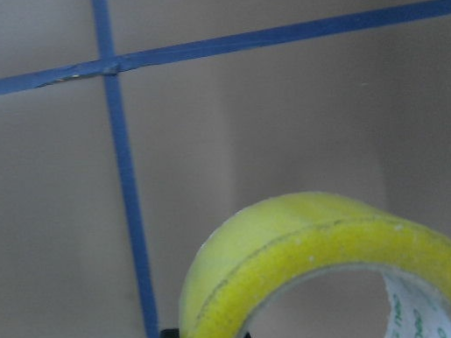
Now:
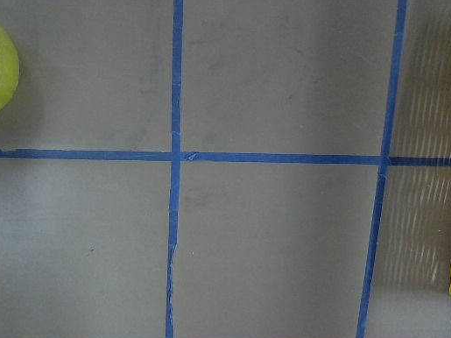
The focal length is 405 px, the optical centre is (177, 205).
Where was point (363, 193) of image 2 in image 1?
out of view
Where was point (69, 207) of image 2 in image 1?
out of view
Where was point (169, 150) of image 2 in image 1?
out of view
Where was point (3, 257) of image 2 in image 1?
out of view
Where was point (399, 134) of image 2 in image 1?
out of view
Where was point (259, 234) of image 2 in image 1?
out of view
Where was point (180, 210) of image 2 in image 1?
out of view
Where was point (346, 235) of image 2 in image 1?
out of view
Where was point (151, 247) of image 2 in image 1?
out of view
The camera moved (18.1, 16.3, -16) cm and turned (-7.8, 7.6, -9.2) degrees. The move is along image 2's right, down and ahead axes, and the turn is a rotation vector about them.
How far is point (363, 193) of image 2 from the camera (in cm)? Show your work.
In image 1: out of view, so can't triangulate
Estimated depth ≈ 47.0 cm
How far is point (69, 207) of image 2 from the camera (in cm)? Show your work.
In image 1: out of view, so can't triangulate
Estimated depth ≈ 45.9 cm
